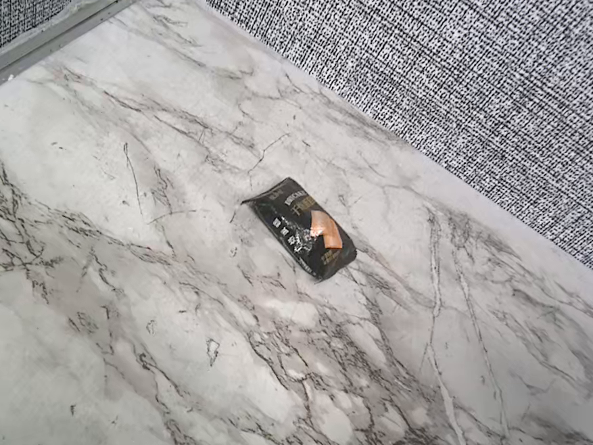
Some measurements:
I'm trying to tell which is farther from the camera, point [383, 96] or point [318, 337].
point [383, 96]
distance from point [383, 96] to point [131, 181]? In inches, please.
12.9
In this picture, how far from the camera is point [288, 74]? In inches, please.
19.0
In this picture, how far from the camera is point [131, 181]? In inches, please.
11.5
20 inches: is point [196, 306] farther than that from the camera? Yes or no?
no
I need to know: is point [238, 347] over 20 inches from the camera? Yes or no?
no
